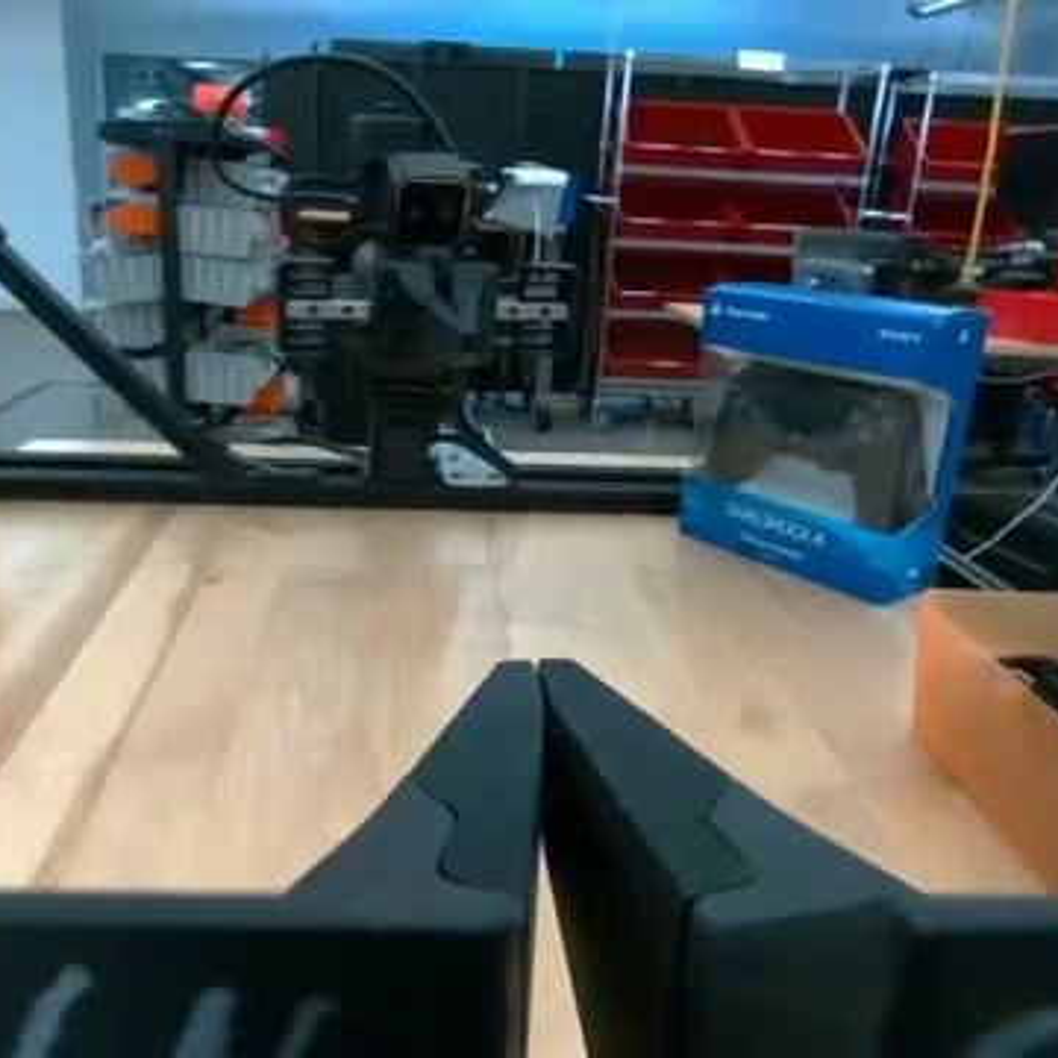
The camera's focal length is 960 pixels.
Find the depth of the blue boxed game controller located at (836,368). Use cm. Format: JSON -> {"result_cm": 59.6}
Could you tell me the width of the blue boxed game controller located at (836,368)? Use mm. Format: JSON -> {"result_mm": 169}
